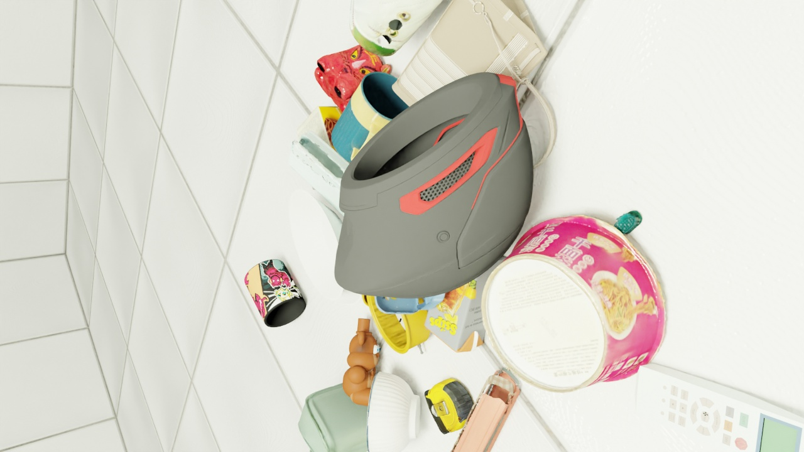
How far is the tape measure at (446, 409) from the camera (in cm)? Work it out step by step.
Edge pixels: (438, 382), (461, 428)
Actual size ≈ 6.8 cm
Size in the image = √((461 − 438)² + (428 − 382)²) = 51 px
Focal length ≈ 580 px
Distance = focal length × actual size ÷ size in the image = 580 × 6.8 ÷ 51 = 77.3 cm
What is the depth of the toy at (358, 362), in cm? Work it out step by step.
Edge pixels: (369, 319), (353, 402)
Actual size ≈ 13.1 cm
Size in the image = √((369 − 353)² + (402 − 319)²) = 85 px
Distance = focal length × actual size ÷ size in the image = 580 × 13.1 ÷ 85 = 89.4 cm
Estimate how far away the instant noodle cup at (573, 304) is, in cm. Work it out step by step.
Edge pixels: (481, 304), (664, 304)
Actual size ≈ 18.1 cm
Size in the image = 664 − 481 = 183 px
Distance = focal length × actual size ÷ size in the image = 580 × 18.1 ÷ 183 = 57.4 cm
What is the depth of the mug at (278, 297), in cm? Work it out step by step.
Edge pixels: (259, 263), (290, 322)
Actual size ≈ 12.6 cm
Size in the image = √((290 − 259)² + (322 − 263)²) = 67 px
Distance = focal length × actual size ÷ size in the image = 580 × 12.6 ÷ 67 = 109.1 cm
